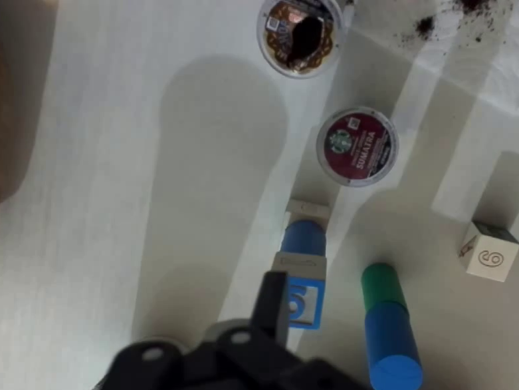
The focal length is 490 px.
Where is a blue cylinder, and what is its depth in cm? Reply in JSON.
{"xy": [391, 345], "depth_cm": 27.1}
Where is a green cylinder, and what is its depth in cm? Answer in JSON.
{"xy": [379, 278], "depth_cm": 34.8}
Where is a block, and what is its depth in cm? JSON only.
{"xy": [492, 247], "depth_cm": 33.2}
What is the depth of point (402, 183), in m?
0.35
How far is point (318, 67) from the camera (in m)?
0.28
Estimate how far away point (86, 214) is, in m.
0.36
